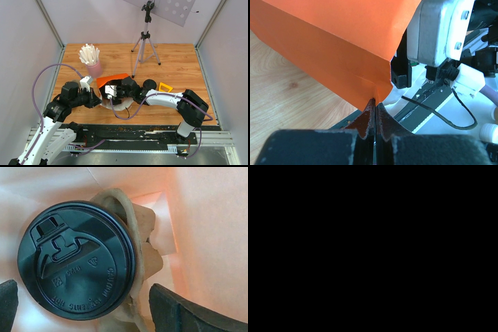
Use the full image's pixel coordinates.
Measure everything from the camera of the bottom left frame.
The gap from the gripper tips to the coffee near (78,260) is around 2 cm.
